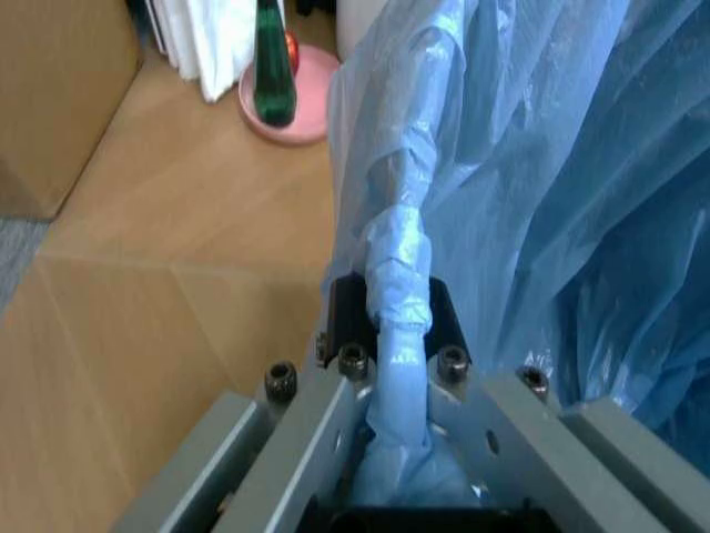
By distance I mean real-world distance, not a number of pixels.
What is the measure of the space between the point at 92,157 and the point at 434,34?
27.39 inches

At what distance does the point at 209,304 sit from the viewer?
0.52 m

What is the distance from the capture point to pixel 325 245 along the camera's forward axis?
57.8cm

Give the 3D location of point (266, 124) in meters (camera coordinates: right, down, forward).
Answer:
(-0.158, -0.200, 0.670)

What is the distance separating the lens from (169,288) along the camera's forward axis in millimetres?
525

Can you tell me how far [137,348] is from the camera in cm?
48.5

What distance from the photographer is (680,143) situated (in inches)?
6.74

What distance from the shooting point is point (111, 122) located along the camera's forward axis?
652 millimetres

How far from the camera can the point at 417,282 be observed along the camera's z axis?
0.09 meters

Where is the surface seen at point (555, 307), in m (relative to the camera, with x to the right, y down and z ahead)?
(0.134, 0.019, 0.237)

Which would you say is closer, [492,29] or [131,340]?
[492,29]

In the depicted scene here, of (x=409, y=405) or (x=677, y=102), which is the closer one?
(x=409, y=405)

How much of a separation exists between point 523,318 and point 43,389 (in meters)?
0.55

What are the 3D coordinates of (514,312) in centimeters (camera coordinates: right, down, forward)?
(10.5, 2.1, 23.3)

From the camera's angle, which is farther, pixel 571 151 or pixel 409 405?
pixel 571 151

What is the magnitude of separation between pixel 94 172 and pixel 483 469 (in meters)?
0.71

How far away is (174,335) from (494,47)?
48.7cm

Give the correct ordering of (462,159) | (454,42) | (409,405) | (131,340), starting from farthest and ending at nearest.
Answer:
(131,340)
(462,159)
(454,42)
(409,405)

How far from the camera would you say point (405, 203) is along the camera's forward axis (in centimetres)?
9.7

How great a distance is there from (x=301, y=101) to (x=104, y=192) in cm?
36.3

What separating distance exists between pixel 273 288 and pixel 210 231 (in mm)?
129

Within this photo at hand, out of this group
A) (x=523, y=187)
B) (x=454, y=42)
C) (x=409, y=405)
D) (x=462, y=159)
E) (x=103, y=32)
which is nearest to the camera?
(x=409, y=405)

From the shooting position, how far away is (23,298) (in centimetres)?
49.6
